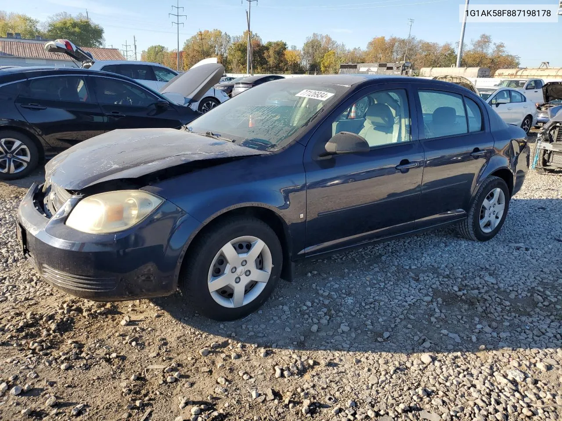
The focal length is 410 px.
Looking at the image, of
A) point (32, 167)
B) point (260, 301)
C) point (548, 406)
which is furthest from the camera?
point (32, 167)

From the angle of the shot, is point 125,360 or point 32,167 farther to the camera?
point 32,167

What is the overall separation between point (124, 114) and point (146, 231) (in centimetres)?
483

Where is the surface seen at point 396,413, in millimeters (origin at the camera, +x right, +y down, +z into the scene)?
(606, 1064, 2168)

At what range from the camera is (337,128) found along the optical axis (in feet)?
10.6

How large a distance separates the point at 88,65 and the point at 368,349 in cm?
847

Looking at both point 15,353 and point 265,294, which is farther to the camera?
point 265,294

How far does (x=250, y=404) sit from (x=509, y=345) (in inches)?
71.1

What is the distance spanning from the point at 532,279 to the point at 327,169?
2240mm

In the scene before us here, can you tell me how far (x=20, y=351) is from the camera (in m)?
2.46

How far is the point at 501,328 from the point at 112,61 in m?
10.7

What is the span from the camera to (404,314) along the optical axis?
3092mm

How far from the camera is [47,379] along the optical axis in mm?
2248

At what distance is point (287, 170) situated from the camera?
288 cm

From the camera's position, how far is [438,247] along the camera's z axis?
14.2 feet

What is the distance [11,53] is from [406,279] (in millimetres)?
65928

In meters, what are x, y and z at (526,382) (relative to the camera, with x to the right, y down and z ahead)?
(1.45, 1.01, 2.44)

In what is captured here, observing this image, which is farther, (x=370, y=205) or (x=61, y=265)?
(x=370, y=205)

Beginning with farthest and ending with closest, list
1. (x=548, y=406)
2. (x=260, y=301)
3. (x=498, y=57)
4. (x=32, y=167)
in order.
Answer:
(x=498, y=57), (x=32, y=167), (x=260, y=301), (x=548, y=406)

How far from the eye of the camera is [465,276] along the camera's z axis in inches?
147

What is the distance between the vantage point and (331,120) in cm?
313

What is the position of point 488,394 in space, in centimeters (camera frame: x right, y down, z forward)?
(117, 104, 233)

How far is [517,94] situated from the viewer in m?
12.5
